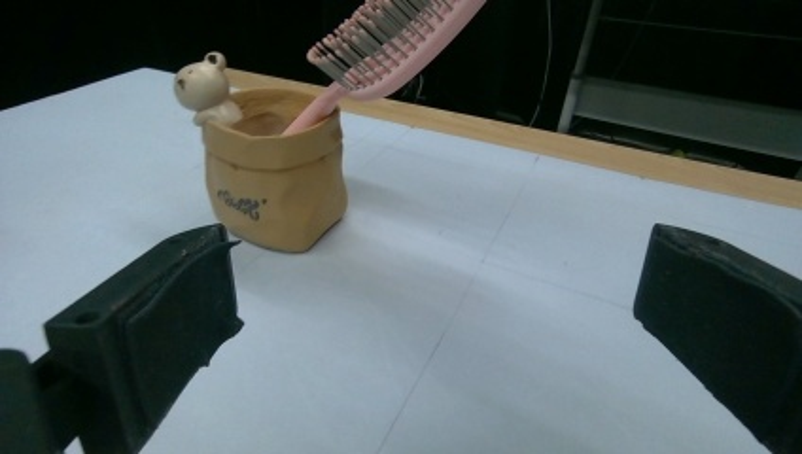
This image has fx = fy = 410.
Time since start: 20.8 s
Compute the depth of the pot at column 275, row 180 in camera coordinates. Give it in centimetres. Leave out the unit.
21.7
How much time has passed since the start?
20.8 seconds
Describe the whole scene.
A white-covered table with a wooden edge fills most of the view, with a dark background behind it. Towards the left stands a tan holder shaped like a sack, with a cream bear figure on its rim and a pink hairbrush leaning out of it. Two dark gripper jaws reach in from the lower left and right.
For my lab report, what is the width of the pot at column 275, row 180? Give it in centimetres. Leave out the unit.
7.6
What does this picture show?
A pink hairbrush stands in a tan sack-shaped holder with a small bear figure on its rim, on a white tabletop in front of a gripper's dark jaws.
